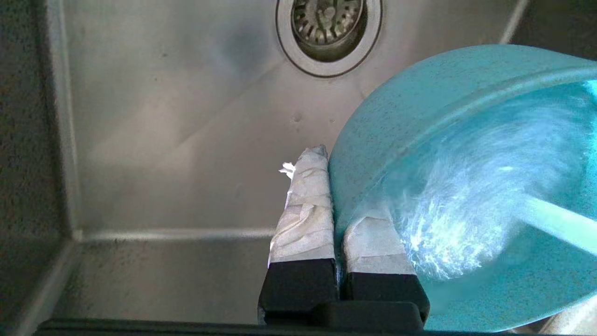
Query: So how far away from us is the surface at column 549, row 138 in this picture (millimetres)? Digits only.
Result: 130
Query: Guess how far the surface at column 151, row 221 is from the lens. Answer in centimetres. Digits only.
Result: 33.6
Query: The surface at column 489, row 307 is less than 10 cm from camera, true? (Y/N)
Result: N.
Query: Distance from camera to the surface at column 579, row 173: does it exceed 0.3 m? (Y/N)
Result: N.
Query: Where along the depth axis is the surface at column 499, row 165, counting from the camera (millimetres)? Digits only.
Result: 143
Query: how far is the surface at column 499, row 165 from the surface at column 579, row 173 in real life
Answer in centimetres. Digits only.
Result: 3.0
